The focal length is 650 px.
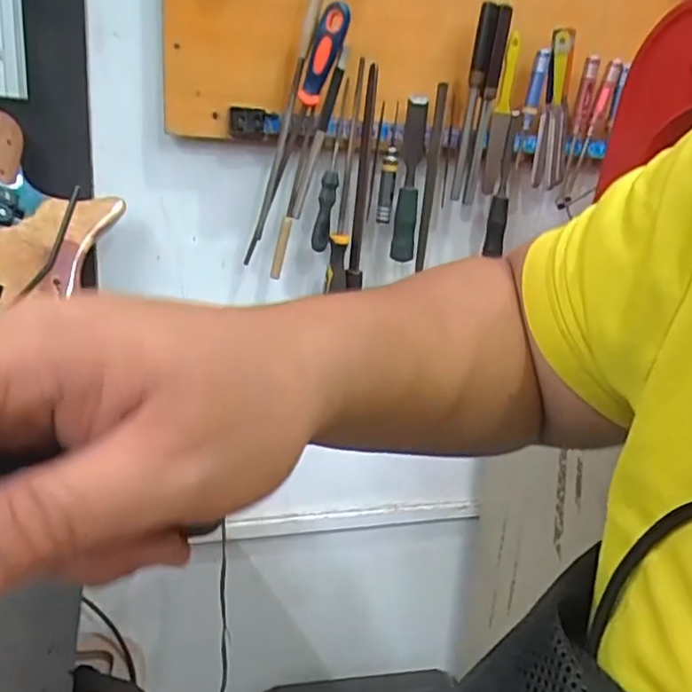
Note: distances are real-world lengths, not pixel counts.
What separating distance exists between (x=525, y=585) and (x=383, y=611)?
254mm

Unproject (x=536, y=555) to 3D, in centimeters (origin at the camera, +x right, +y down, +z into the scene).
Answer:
(23.9, 26.3, 81.7)

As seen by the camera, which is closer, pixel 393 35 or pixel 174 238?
pixel 393 35

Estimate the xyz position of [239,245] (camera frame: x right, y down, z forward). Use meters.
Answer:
(-0.132, -0.124, 0.802)

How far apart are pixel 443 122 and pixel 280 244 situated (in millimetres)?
230

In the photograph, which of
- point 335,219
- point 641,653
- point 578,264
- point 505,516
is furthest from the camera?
point 505,516

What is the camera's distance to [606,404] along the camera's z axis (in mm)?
324

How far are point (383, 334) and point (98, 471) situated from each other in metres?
0.127

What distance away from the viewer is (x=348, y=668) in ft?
3.239

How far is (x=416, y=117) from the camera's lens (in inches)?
29.21

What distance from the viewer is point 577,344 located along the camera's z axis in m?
0.327

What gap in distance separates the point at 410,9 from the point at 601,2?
0.694 ft

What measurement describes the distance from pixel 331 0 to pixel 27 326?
579 mm

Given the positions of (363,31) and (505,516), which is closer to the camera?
(363,31)

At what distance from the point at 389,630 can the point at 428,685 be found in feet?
0.309

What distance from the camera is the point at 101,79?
2.442 ft

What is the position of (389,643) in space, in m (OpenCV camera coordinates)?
(0.067, 0.456, 0.997)

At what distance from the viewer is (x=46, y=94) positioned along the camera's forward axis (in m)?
0.715

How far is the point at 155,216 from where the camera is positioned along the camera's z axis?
78.5cm

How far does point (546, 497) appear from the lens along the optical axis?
0.793 metres

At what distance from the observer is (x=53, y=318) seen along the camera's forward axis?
0.533 ft

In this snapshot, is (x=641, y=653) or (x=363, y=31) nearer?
(x=641, y=653)

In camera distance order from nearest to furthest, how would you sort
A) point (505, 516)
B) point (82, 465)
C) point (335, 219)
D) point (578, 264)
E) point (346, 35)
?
point (82, 465), point (578, 264), point (346, 35), point (335, 219), point (505, 516)
